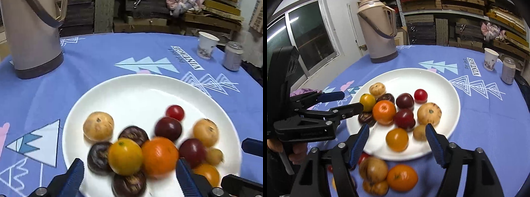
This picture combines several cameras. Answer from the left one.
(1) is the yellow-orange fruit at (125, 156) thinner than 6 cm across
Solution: yes
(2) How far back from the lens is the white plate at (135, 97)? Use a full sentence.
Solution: The distance between the camera and the white plate at (135, 97) comes out to 28.0 cm.
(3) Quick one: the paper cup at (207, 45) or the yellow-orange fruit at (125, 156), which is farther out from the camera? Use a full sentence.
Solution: Ranking the yellow-orange fruit at (125, 156) and the paper cup at (207, 45) by depth, the farther comes out as the paper cup.
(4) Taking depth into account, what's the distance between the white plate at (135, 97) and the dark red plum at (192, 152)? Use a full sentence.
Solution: Between the white plate at (135, 97) and the dark red plum at (192, 152), the distance is 14.9 cm.
